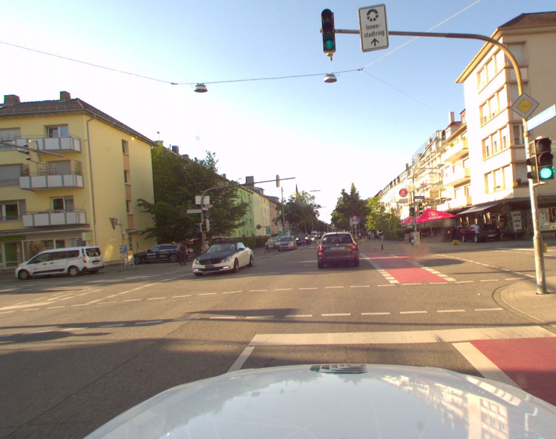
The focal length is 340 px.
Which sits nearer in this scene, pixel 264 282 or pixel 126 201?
pixel 264 282

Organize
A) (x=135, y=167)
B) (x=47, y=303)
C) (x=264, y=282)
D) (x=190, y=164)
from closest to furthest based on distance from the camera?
(x=264, y=282) < (x=47, y=303) < (x=190, y=164) < (x=135, y=167)

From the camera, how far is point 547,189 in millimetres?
21018

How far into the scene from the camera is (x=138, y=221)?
35615 mm

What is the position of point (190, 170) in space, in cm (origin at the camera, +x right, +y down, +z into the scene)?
(-766, -436, 3357)

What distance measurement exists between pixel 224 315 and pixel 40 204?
29.0 m

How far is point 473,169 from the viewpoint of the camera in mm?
28060

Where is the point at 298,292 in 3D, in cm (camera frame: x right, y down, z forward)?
(58, 182, 853)

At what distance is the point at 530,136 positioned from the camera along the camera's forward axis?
21.4ft

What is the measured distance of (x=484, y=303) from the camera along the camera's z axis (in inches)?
235

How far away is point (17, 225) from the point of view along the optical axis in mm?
30163

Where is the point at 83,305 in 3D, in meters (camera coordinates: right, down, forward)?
(-5.18, 2.35, 10.32)

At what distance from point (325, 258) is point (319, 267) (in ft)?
3.24

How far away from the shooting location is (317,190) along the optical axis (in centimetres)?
5194

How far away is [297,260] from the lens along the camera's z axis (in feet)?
62.6

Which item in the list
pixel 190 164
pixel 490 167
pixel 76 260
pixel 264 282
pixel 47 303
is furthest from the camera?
pixel 190 164

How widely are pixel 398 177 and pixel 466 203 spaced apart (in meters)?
45.6

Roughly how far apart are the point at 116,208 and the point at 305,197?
1816 inches

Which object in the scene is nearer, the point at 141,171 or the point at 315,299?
the point at 315,299

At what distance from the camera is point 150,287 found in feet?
42.0

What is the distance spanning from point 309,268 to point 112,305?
6952 millimetres

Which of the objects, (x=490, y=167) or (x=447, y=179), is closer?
(x=490, y=167)

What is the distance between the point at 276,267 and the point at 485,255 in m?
9.37
